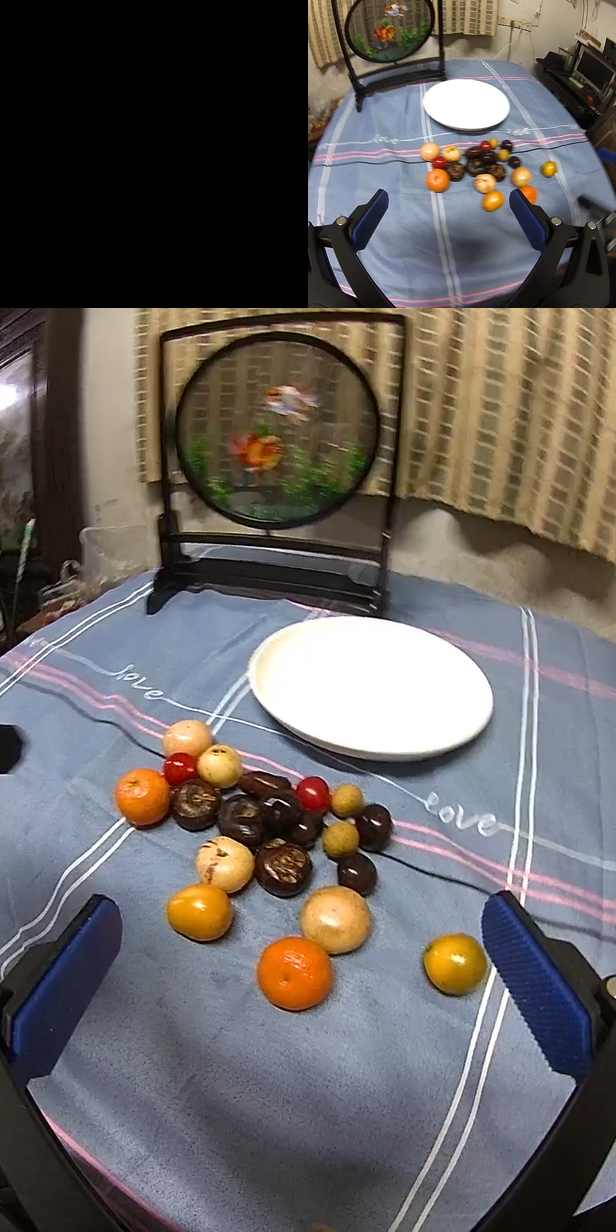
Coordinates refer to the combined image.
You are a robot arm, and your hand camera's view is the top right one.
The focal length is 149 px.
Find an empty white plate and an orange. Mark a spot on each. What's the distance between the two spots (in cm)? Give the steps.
Empty white plate: at (466, 106), depth ≈ 44.8 cm
Orange: at (438, 180), depth ≈ 27.7 cm
Difference across the image ≈ 20.4 cm
Depth difference = 44.8 - 27.7 = 17.1 cm
Distance = √(difference across the image² + depth difference²) = √(20.4² + 17.1²) = 26.6 cm
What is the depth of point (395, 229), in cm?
24.0
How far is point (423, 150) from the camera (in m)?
0.330
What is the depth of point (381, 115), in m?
0.435
